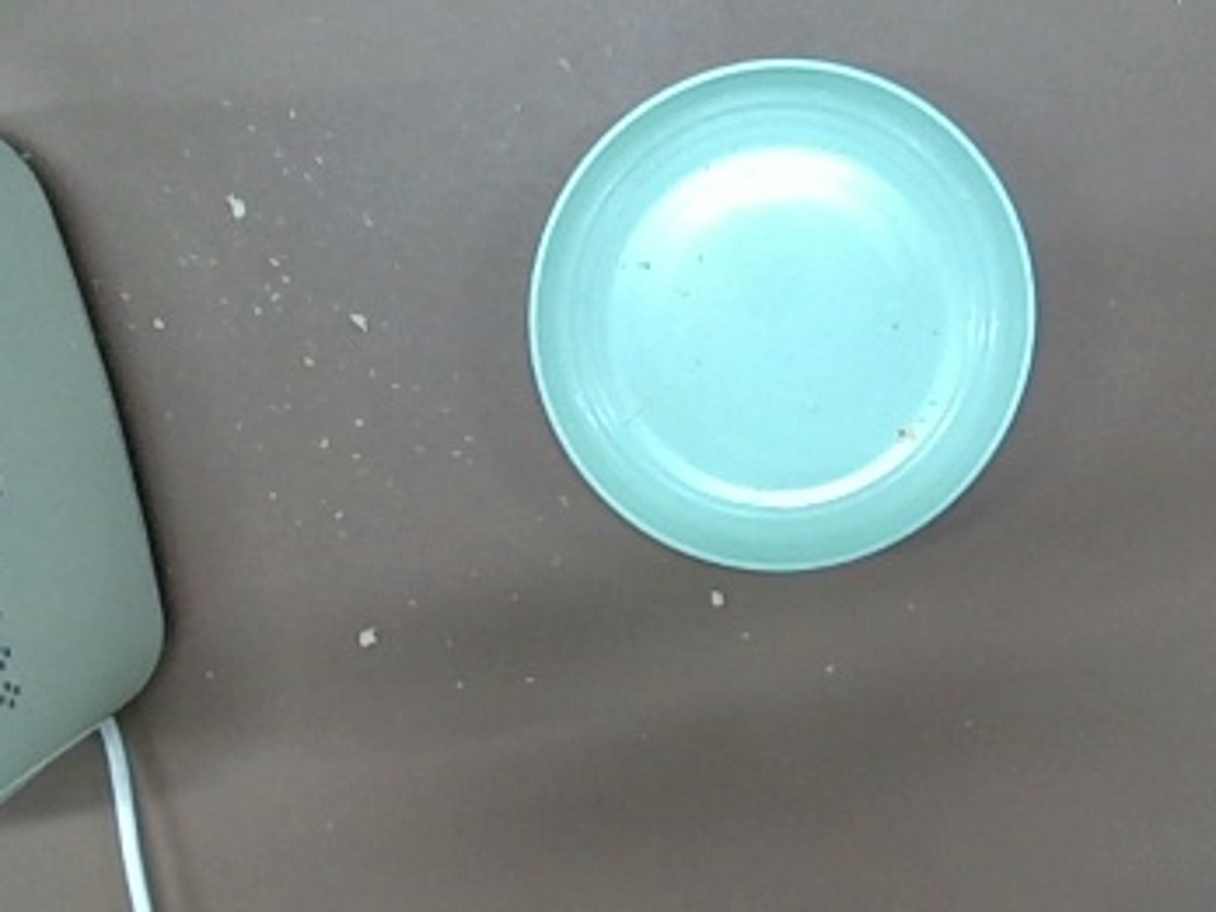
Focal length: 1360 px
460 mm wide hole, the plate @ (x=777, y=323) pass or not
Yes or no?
Yes.
